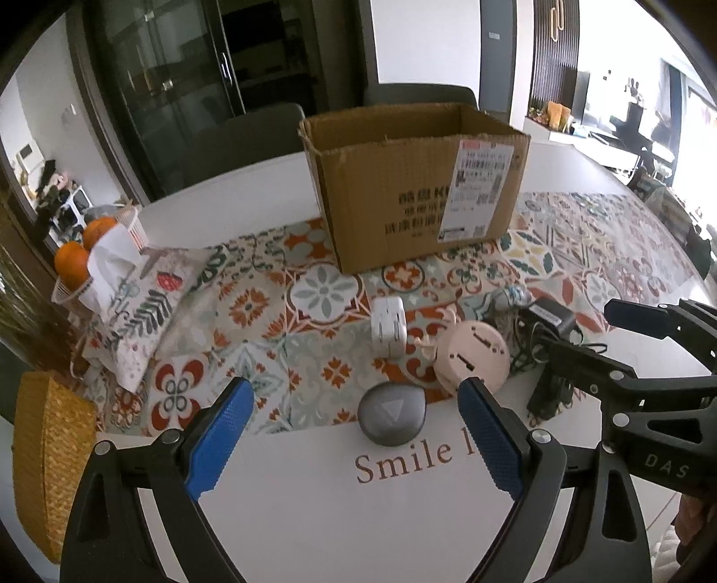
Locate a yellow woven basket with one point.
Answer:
(49, 452)

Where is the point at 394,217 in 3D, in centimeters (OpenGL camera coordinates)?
(3.9, 8.8, -26.6)

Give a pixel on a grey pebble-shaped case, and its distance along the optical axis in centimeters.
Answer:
(391, 415), 20.0 centimeters

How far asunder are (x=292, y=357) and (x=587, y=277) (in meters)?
0.403

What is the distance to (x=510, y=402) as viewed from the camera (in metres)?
0.216

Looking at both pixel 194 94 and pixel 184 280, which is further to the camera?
pixel 194 94

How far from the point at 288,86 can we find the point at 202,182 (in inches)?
105.97

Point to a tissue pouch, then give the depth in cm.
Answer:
[135,309], 25.7 cm

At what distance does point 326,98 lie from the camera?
4.164 feet

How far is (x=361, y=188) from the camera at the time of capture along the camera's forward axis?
23.2 centimetres

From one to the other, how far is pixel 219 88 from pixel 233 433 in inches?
63.88

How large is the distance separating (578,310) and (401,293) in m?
0.231

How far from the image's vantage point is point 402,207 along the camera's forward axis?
0.848ft

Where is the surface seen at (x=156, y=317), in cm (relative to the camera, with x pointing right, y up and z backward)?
(-24.6, -1.5, -27.5)

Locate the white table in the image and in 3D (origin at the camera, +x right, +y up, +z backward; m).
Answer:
(340,515), at (-0.012, -0.173, -0.178)

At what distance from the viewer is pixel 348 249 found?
0.287 meters

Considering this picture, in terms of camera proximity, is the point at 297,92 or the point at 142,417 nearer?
the point at 142,417

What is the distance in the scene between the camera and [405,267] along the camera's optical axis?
0.324m

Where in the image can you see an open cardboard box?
(416,188)

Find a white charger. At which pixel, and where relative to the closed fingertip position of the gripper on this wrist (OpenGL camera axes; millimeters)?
[387, 325], offset (27, 18, -97)

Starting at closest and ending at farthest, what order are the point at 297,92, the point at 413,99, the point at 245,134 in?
1. the point at 245,134
2. the point at 413,99
3. the point at 297,92

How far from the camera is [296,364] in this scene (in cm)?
26.4

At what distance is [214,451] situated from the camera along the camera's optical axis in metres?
0.075
